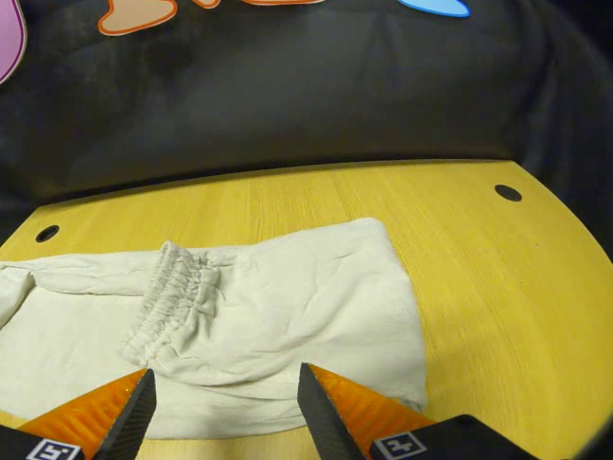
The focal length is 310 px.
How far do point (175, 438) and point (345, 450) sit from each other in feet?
0.58

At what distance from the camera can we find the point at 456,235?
0.38 meters

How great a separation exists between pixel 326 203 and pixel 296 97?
0.637ft

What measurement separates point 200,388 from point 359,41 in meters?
0.54

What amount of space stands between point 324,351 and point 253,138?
0.39 metres

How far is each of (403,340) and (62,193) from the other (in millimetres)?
594

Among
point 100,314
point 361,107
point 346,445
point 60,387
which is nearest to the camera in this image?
point 346,445

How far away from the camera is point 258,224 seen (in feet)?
1.43

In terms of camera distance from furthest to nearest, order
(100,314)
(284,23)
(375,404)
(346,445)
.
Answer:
1. (284,23)
2. (100,314)
3. (375,404)
4. (346,445)

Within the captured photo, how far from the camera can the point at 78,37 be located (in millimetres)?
254

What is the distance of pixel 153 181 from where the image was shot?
0.51m

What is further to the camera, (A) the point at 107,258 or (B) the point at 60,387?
(A) the point at 107,258

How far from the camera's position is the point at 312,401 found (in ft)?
0.39

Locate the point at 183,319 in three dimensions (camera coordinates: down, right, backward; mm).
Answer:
(88, -103, -235)

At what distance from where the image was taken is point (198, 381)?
0.20m

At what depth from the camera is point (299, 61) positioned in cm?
39.8

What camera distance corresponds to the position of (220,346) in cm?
22.8

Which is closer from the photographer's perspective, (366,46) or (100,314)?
(100,314)

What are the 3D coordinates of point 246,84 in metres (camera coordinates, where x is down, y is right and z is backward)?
(-0.251, -0.075, -0.407)

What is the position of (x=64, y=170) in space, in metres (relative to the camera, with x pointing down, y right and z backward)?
(-0.130, -0.410, -0.397)

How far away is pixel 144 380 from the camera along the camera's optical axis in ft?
0.35

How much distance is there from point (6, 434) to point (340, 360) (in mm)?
210

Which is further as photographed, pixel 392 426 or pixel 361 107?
pixel 361 107
